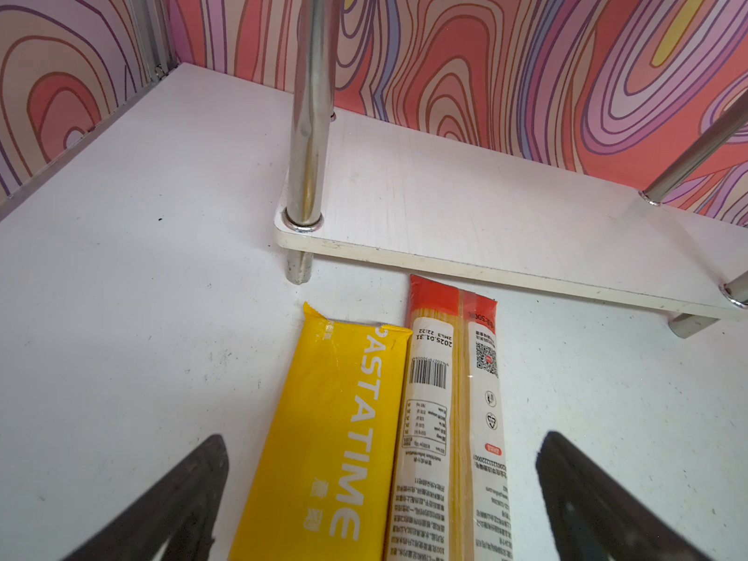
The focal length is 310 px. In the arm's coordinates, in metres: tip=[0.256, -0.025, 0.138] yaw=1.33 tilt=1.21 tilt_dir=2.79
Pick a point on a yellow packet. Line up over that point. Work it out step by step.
Yellow packet: pixel (319, 493)
Where the gripper would land: (325, 510)
Gap right in the image ≈ -0.004 m
Gap up in the image ≈ 0.007 m
Image right, in the arm's axes = (cos(yaw), sin(yaw)) = (cos(1.33), sin(1.33)) = (0.238, 0.971)
Image up, in the arm's axes = (-sin(yaw), cos(yaw)) = (-0.971, 0.238)
Move = gap right * image right + gap up * image up = -0.004 * (0.238, 0.971) + 0.007 * (-0.971, 0.238) = (-0.008, -0.002) m
Goal = tip + move = (0.256, -0.025) + (-0.008, -0.002) = (0.248, -0.027) m
Length of the move = sqrt((-0.008)^2 + (-0.002)^2) = 0.008 m
Lined up before the move (within 0.02 m)? 0.008 < 0.02, so yes
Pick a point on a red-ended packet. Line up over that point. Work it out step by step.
Red-ended packet: pixel (450, 521)
Where the gripper would land: (325, 510)
Gap right in the image ≈ 0.070 m
Gap up in the image ≈ -0.003 m
Image right, in the arm's axes = (cos(yaw), sin(yaw)) = (cos(1.33), sin(1.33)) = (0.238, 0.971)
Image up, in the arm's axes = (-sin(yaw), cos(yaw)) = (-0.971, 0.238)
Move = gap right * image right + gap up * image up = 0.070 * (0.238, 0.971) + (-0.003) * (-0.971, 0.238) = (0.020, 0.067) m
Goal = tip + move = (0.256, -0.025) + (0.020, 0.067) = (0.276, 0.042) m
Length of the move = sqrt(0.020^2 + 0.067^2) = 0.070 m
Lined up before the move (within 0.02 m)? 0.070 >= 0.02, so no
